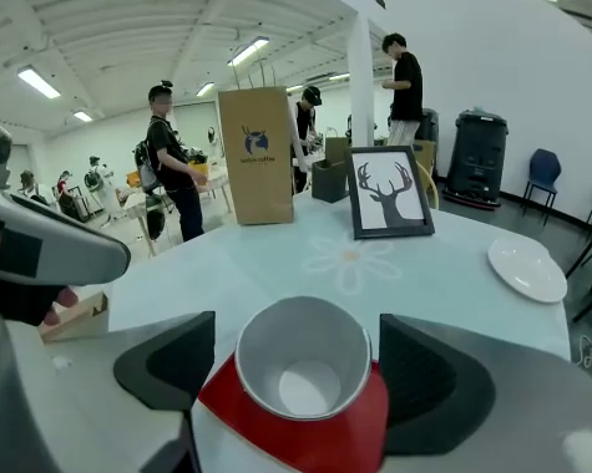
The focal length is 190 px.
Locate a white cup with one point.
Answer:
(304, 359)

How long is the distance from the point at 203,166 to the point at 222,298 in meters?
2.05

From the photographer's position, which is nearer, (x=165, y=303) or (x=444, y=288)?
(x=444, y=288)

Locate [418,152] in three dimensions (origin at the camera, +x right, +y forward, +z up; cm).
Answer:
(132.2, 170.5, 89.4)

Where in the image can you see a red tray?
(317, 441)

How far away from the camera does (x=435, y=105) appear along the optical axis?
6.042 feet

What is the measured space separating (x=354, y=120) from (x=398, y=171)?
2.32m

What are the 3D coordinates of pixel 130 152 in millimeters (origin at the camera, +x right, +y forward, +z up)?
(-4304, 3651, 2116)

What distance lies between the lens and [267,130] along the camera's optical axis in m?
0.30

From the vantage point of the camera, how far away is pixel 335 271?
0.873ft

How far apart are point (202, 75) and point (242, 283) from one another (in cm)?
506.3

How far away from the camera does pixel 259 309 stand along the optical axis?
0.736ft

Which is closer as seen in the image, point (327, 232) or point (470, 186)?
point (327, 232)

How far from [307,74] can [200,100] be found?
3.05 m

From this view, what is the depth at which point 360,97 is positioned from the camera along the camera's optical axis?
1.94m

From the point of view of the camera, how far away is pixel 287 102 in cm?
27.8

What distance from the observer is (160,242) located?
2.15m

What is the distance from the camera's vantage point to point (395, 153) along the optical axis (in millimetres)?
352

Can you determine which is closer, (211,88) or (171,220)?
(171,220)
